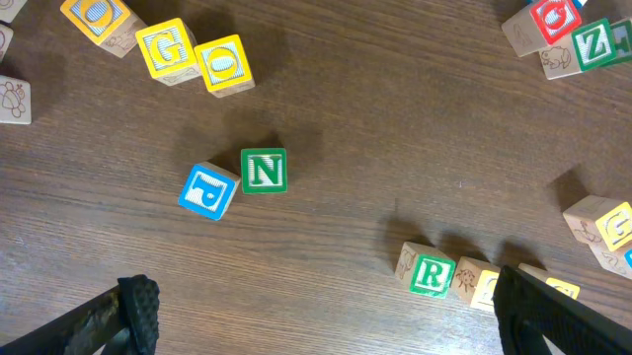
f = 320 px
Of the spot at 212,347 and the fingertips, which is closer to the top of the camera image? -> the fingertips
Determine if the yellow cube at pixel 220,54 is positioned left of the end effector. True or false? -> true
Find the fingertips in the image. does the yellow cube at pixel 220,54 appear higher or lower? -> higher
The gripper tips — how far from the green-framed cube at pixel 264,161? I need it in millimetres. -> about 134 millimetres
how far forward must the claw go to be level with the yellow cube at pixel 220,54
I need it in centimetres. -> about 14.9 centimetres
